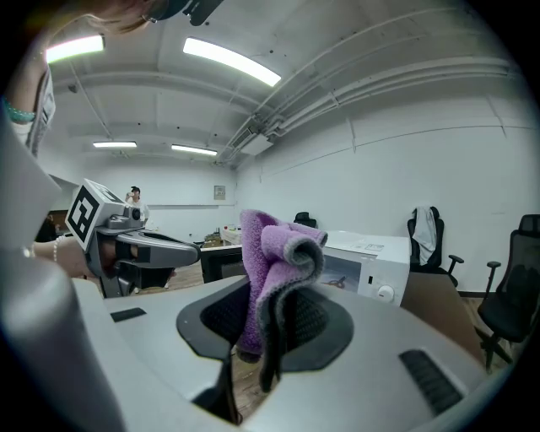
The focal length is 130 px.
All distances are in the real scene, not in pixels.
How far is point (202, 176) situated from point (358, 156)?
189.87 inches

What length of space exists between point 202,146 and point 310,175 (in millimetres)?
3308

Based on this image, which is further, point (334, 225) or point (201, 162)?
point (201, 162)

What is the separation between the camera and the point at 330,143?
203.6 cm

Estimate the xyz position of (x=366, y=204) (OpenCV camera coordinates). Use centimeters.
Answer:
(144.5, -15.8, 164.8)

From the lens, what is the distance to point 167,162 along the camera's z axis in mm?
3570

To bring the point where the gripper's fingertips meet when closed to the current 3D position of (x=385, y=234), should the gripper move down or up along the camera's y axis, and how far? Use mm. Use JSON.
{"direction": "down", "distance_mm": 217}

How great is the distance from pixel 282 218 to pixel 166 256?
301.5cm

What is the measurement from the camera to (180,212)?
4039mm

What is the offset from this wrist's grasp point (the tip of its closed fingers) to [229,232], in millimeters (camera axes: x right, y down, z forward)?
(-887, 325, 2584)

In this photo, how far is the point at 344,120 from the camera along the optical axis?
175.0cm

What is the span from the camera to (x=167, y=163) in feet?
11.738

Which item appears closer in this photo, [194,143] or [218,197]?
[194,143]

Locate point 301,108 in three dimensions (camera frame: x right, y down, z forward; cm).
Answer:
(61.8, -209.9, 204.3)

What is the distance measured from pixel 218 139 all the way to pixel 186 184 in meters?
1.969

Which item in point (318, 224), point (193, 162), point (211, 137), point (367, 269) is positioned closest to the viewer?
point (367, 269)

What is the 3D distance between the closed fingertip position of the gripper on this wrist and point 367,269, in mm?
336

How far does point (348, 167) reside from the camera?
72.18 inches

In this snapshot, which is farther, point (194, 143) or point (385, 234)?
point (194, 143)

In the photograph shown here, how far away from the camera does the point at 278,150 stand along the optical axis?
10.233ft

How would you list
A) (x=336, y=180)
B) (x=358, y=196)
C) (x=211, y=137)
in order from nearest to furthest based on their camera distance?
(x=358, y=196), (x=336, y=180), (x=211, y=137)

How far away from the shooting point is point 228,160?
4377 mm

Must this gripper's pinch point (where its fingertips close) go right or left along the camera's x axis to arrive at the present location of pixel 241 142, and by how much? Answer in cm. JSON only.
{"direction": "left", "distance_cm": 70.3}

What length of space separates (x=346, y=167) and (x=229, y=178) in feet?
14.481

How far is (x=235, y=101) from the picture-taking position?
2126 millimetres

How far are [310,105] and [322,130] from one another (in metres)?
0.661

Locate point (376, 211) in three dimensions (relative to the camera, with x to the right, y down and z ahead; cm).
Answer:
(154.1, -5.4, 153.5)
